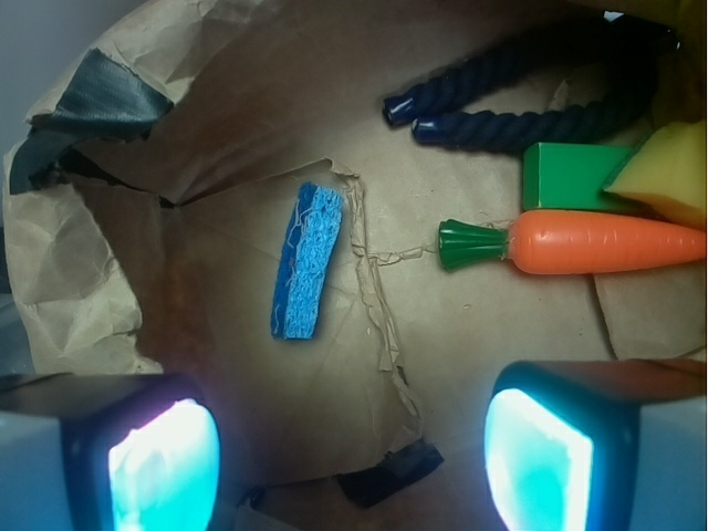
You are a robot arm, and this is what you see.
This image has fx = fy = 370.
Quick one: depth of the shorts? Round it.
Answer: Not found.
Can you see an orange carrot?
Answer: Yes.
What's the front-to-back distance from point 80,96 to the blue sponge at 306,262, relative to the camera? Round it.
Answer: Around 0.08 meters.
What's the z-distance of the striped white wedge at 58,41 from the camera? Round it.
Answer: Not in view.
